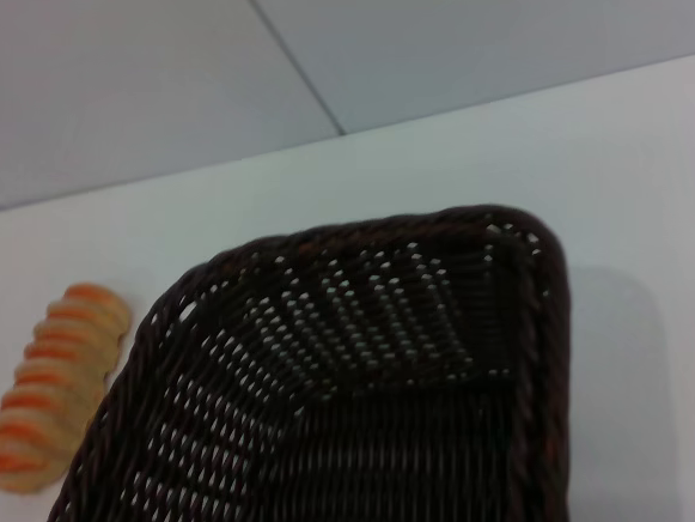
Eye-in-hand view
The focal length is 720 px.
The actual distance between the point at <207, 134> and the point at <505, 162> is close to 24 centimeters.
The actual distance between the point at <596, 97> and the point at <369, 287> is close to 21 centimeters.
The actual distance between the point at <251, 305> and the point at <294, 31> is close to 20 centimeters.
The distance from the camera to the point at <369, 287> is 31 centimeters.
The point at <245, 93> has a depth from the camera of 51 centimeters.
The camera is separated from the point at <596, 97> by 42 centimeters.
